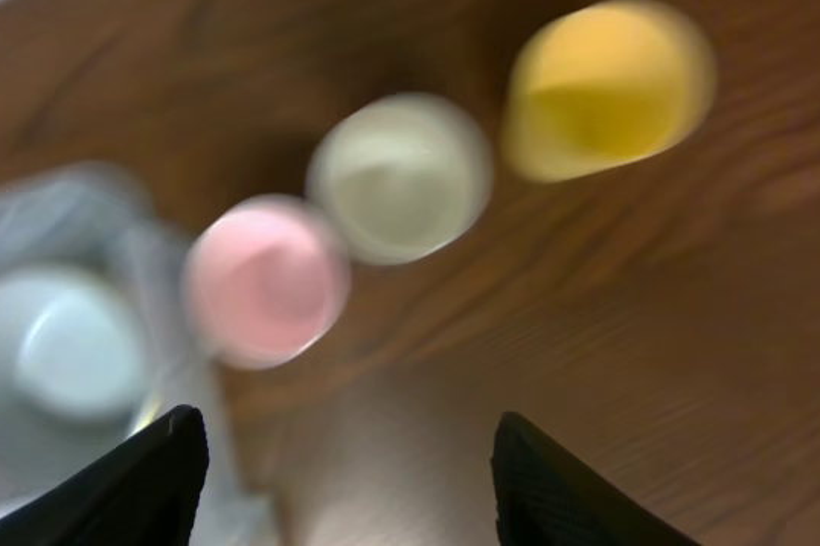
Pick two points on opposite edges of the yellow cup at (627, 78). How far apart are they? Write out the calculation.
Actual size: about 12.7 cm
Endpoints: (508, 113), (710, 55)
Apparent size = sqrt((710 - 508)^2 + (113 - 55)^2) = 210 px
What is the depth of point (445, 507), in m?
0.31
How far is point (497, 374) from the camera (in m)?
0.31
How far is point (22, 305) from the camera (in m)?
0.29
